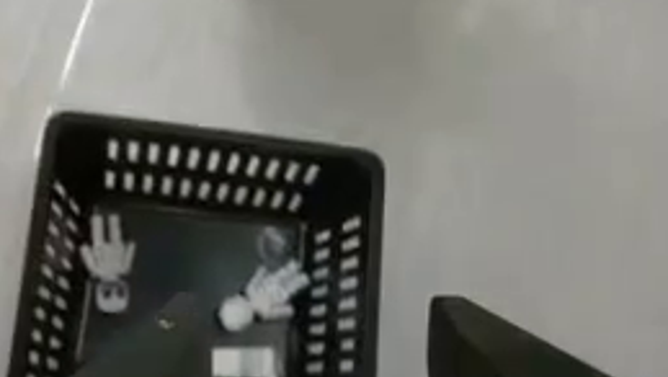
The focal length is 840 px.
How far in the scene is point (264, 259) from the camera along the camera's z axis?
0.31 m

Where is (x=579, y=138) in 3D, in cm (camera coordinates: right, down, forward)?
(10.3, -2.2, 36.8)

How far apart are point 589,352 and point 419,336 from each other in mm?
72

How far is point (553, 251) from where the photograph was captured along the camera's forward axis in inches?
13.86

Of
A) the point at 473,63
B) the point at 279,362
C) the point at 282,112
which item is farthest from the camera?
the point at 473,63

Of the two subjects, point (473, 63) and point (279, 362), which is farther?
point (473, 63)

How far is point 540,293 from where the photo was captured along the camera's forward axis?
0.35 meters

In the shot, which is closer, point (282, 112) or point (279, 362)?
point (279, 362)

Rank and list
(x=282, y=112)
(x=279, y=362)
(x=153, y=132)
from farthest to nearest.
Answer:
(x=282, y=112) → (x=279, y=362) → (x=153, y=132)

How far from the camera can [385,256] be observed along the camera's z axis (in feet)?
1.09

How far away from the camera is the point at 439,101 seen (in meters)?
0.35

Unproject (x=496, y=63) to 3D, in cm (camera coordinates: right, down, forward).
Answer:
(6.8, -5.4, 36.7)

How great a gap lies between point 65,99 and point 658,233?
0.25 meters

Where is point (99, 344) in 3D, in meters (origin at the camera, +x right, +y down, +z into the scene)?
(-0.084, 0.055, 0.289)

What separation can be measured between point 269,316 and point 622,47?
20.3 centimetres

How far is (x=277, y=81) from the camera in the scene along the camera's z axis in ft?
1.11

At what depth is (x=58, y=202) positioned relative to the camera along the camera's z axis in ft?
0.86

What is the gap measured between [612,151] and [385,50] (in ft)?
0.35

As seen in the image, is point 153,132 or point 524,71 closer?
point 153,132

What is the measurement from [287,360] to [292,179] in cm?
6.7

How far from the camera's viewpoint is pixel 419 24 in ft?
1.19

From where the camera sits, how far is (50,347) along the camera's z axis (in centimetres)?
26.6
